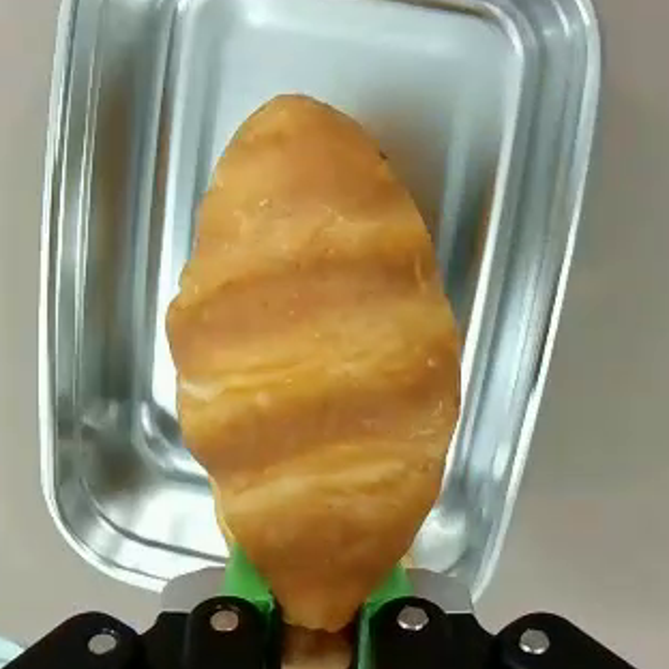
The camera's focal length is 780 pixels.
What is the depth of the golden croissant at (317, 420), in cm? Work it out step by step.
True span ≈ 4.2 cm
Opposite edges: (177, 384), (447, 454)
Apparent span = √((447 − 177)² + (454 − 384)²) = 279 px
Depth = focal length × true span ÷ apparent span = 780 × 4.2 ÷ 279 = 11.7 cm
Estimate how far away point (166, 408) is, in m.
0.25
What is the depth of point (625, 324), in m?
0.23
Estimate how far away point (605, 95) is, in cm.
21.2
